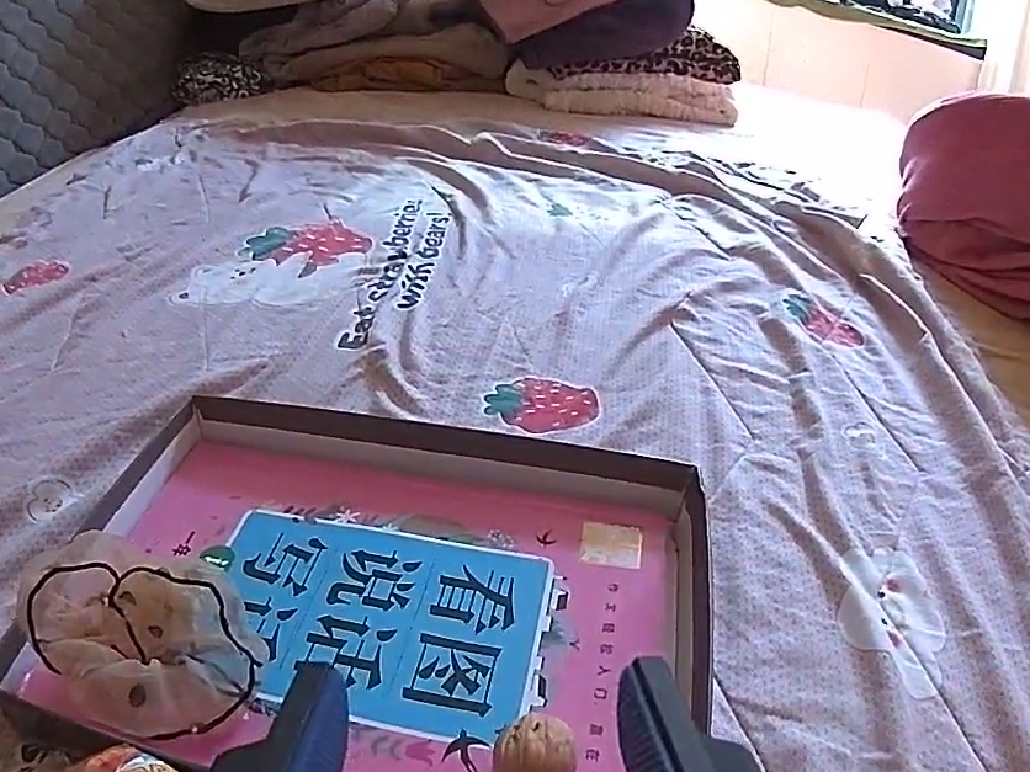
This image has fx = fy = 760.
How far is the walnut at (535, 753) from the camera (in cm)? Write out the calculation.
Actual span ≈ 3.1 cm
Edges: (493, 753), (575, 753)
Span in pixels = 575 - 493 = 82 px
Distance = focal length * actual span / span in pixels = 760 * 3.1 / 82 = 28.7 cm
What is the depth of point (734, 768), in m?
0.092
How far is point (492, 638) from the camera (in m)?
0.344
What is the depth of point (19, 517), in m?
0.378
